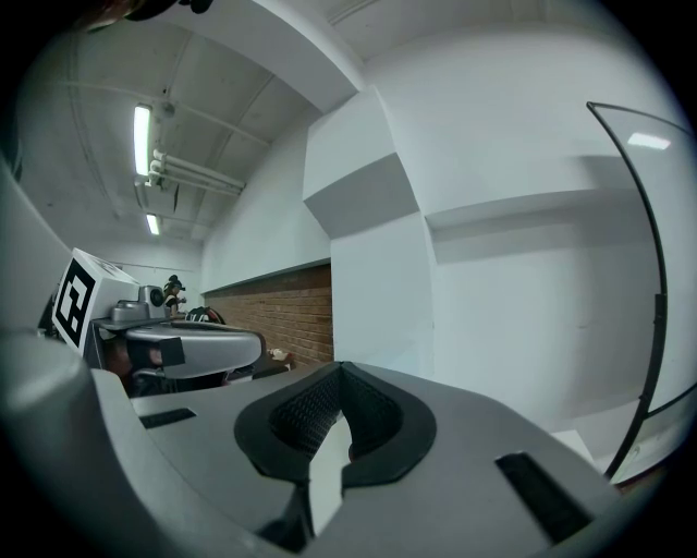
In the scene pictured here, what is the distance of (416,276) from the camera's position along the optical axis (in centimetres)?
50.3

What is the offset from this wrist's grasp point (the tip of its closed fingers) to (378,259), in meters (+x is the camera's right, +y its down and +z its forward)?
(0.125, -0.131, 0.485)

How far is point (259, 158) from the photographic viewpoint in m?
1.795

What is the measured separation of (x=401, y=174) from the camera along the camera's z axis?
0.444 m

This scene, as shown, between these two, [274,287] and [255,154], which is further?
[255,154]

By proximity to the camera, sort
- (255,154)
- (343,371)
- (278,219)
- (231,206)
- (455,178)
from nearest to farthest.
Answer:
(343,371) < (455,178) < (278,219) < (255,154) < (231,206)

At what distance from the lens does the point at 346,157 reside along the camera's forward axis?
1.684 ft

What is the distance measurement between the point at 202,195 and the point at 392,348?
12.985 feet

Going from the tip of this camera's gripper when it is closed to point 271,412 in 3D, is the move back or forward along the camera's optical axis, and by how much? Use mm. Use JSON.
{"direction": "back", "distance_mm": 57}

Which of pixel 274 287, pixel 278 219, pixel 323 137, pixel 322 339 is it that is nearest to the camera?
pixel 323 137

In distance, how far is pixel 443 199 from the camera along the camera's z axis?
481 millimetres

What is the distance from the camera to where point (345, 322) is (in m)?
0.664

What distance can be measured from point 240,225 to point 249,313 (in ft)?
3.642

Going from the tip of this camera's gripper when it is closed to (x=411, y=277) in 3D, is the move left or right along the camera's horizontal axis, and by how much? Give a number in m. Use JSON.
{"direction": "right", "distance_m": 0.218}

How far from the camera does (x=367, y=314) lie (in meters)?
0.604

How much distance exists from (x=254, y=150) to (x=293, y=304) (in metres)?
2.210

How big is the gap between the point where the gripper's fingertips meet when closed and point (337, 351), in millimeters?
630

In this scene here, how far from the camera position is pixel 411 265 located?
0.516m

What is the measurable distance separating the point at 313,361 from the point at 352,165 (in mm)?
1126

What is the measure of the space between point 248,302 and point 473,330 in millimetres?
2058

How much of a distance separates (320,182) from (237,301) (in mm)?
2120

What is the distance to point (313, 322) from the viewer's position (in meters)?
1.078

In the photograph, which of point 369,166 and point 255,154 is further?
point 255,154

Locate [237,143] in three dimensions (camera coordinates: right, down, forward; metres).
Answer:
(-1.425, -1.820, 1.562)

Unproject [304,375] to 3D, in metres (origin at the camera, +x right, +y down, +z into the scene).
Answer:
(-0.024, 0.055, 0.088)

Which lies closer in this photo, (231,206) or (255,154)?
(255,154)

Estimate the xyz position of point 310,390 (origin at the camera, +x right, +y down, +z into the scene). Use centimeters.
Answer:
(-1.8, 5.7, 7.6)
